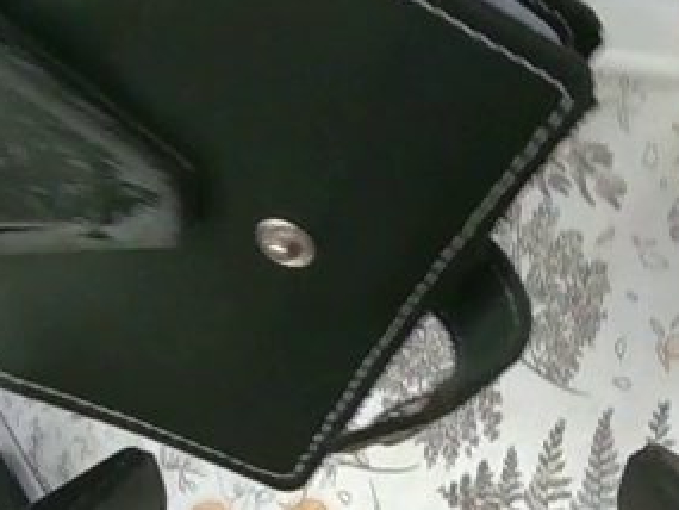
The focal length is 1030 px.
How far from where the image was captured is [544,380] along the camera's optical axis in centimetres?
35.9

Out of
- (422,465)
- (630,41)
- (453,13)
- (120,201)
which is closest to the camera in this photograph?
(453,13)

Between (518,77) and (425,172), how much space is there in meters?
0.02

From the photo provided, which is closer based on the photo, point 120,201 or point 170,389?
point 120,201

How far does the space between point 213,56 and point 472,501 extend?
0.25 metres

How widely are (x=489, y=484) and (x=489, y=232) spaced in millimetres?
225

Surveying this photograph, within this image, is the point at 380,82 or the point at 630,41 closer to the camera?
the point at 380,82

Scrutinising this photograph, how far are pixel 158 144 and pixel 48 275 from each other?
1.32 inches

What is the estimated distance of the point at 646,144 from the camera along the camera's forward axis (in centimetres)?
36.4

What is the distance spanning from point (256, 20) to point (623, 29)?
22.9cm

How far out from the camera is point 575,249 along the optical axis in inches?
14.52

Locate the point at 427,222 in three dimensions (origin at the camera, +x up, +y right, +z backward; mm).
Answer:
(4, 13, -151)

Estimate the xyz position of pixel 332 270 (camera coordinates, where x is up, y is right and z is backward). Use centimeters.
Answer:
(-0.3, -0.1, -16.1)

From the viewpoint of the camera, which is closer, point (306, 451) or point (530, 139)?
point (530, 139)

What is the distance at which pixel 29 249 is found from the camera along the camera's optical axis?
16.1cm

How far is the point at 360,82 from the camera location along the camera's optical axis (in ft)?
0.47

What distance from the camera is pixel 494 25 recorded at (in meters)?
0.13

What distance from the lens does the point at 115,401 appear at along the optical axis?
0.18 meters

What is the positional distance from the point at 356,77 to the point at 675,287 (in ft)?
0.75

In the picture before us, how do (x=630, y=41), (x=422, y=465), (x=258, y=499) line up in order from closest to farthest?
(x=630, y=41)
(x=422, y=465)
(x=258, y=499)

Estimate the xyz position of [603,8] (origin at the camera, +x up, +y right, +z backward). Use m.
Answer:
(0.081, 0.087, -0.342)

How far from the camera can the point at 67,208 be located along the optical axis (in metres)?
0.16

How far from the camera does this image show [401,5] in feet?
0.44
